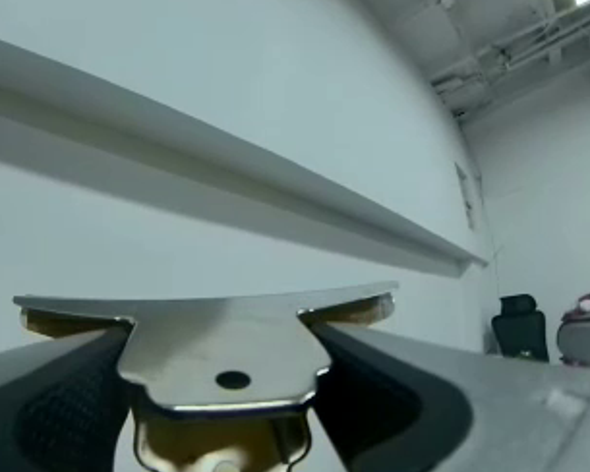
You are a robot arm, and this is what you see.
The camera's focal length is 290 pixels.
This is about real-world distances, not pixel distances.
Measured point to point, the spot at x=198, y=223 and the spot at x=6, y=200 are 42.1 centimeters apart.
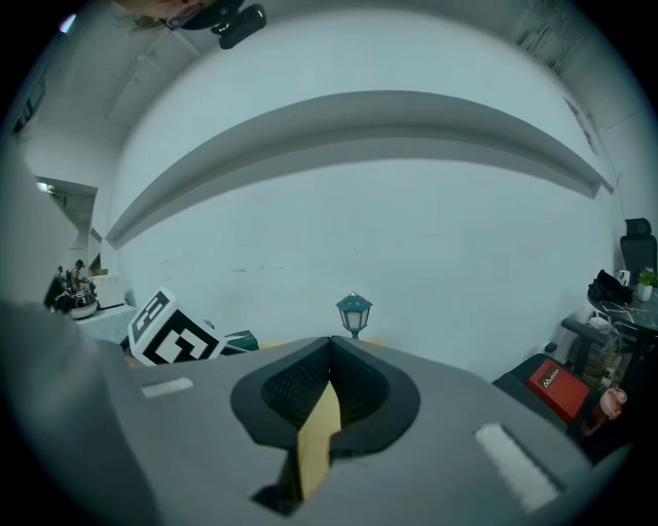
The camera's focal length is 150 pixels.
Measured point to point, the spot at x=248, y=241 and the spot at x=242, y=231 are 5.2 centimeters apart.
